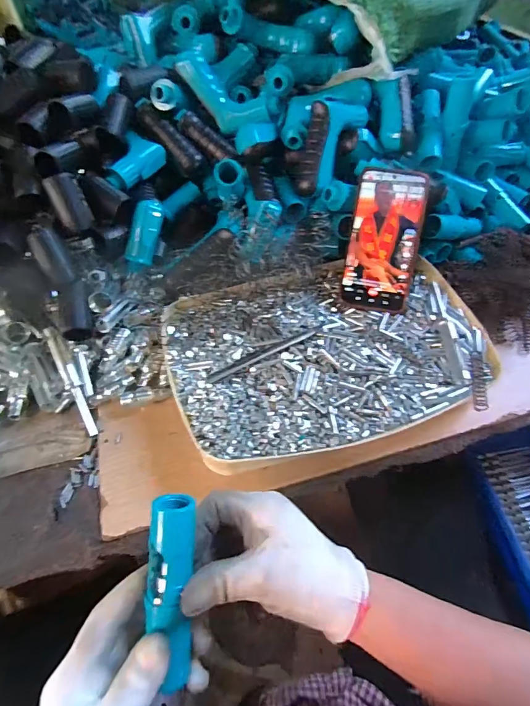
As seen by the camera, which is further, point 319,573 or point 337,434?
point 337,434

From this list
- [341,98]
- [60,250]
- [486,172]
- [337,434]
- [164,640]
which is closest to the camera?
[164,640]

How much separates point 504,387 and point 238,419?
0.31m

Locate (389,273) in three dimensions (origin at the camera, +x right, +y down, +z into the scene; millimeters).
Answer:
(144, -93, 463)

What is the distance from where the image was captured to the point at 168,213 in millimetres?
537

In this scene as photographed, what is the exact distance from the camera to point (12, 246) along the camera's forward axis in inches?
17.31

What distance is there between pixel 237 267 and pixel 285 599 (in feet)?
1.12

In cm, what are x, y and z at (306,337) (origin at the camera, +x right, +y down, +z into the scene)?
(4.4, -1.6, 43.0)

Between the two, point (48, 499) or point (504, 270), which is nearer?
point (48, 499)

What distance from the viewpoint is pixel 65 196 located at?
1.463ft

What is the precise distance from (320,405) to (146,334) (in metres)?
0.22

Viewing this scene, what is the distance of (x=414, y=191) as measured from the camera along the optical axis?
46.9 cm

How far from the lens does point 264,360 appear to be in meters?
0.41

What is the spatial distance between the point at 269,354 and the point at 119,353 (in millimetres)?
178

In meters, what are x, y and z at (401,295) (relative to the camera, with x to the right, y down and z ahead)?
(0.157, -0.066, 0.460)

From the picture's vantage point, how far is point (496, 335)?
19.40 inches

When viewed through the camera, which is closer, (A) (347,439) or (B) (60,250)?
(A) (347,439)

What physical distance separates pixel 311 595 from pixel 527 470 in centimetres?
60.3

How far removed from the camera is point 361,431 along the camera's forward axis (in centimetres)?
37.7

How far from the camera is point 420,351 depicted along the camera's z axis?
1.431 feet

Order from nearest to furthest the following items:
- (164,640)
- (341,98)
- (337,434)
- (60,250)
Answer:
(164,640)
(337,434)
(60,250)
(341,98)

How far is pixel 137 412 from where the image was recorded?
1.462 ft

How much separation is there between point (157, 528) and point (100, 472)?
17.4cm
